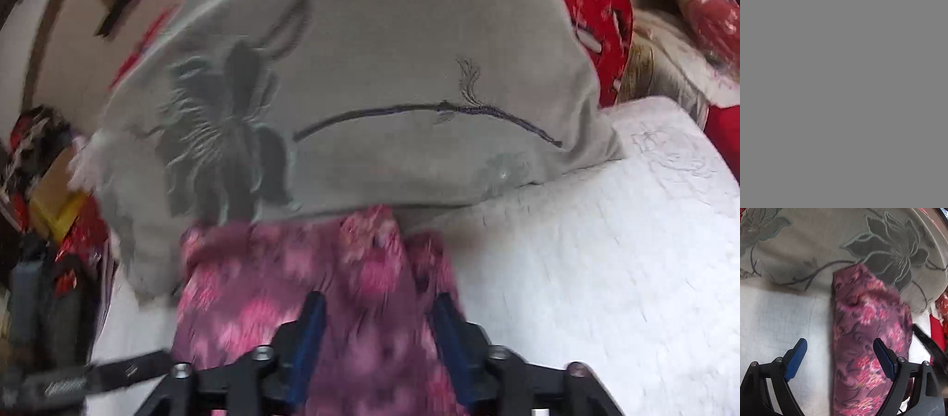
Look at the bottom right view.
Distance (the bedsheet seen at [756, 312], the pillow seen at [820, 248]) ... 14.7 centimetres
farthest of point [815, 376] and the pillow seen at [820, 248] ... point [815, 376]
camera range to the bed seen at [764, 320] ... 12.4 centimetres
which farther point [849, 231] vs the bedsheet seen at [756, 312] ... the bedsheet seen at [756, 312]
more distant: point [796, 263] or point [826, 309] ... point [826, 309]
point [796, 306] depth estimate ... 15.6 centimetres
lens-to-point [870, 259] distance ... 12.5 centimetres
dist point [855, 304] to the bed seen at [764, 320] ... 15.4 centimetres
